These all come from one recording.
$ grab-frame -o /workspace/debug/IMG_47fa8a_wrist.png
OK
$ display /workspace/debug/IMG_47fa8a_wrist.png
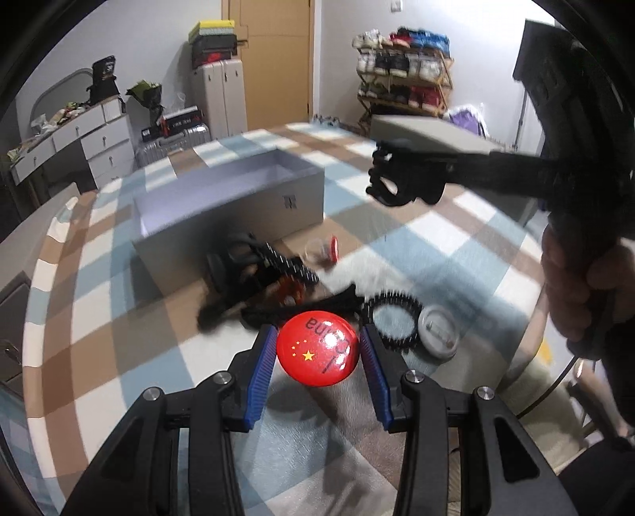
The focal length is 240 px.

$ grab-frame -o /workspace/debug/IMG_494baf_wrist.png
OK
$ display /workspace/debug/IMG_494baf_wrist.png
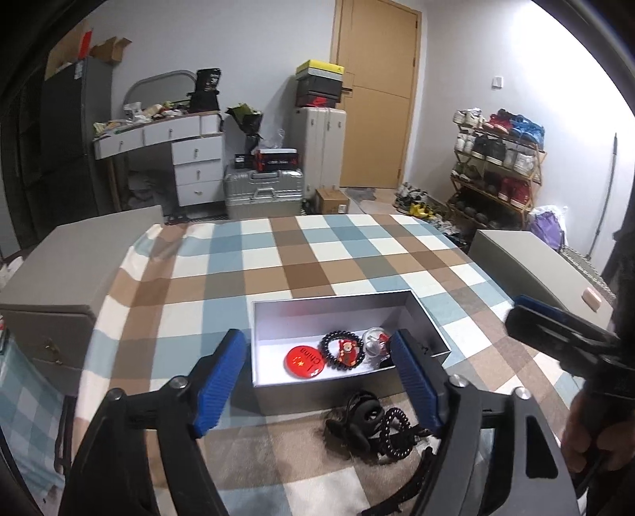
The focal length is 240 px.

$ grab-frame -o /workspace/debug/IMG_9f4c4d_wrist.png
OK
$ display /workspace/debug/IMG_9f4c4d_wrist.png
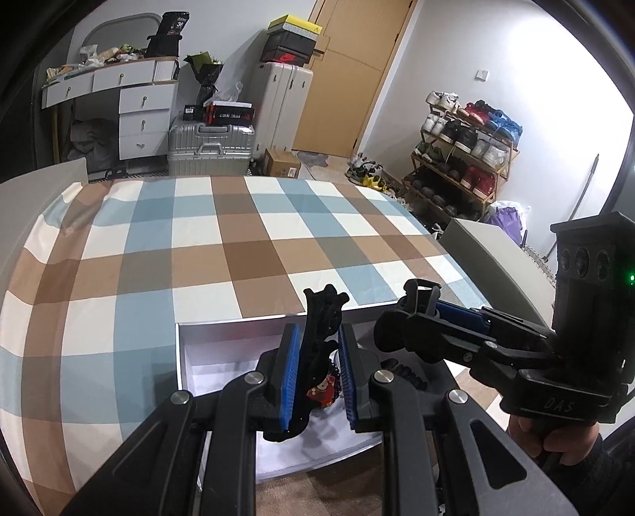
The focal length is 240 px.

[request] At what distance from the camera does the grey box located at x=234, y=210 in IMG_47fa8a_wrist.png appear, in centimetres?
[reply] 18.4
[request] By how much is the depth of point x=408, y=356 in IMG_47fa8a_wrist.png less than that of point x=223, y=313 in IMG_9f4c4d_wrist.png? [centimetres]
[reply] 5.4
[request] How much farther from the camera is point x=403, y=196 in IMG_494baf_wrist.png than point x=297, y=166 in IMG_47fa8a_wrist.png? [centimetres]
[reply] 176.4
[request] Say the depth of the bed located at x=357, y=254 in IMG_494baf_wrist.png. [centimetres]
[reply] 44.8
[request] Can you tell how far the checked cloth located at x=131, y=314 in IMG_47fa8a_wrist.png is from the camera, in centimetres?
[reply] 17.0
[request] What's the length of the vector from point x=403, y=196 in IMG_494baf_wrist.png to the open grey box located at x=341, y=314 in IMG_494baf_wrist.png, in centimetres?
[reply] 202.3
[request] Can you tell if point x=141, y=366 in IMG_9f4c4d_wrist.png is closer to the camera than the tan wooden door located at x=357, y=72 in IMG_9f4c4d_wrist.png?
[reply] yes
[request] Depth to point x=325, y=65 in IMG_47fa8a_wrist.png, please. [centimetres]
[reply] 175.7
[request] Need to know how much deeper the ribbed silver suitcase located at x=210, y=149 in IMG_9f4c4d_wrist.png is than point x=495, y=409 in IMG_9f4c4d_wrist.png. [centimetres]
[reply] 86.7
